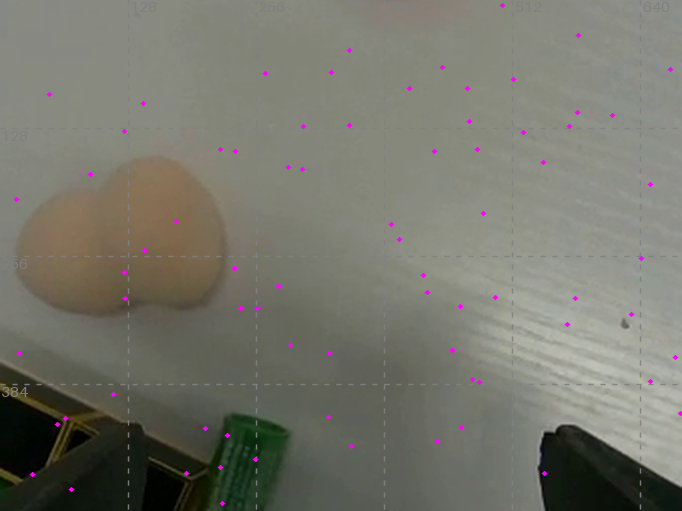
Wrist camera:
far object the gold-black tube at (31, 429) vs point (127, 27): Point (127, 27)
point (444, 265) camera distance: 0.222 m
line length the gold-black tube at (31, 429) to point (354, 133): 0.120 m
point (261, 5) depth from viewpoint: 0.237 m
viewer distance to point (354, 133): 0.229 m
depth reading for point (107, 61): 0.240 m
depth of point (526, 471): 0.212 m
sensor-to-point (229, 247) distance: 0.229 m
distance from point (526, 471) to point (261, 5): 0.153 m
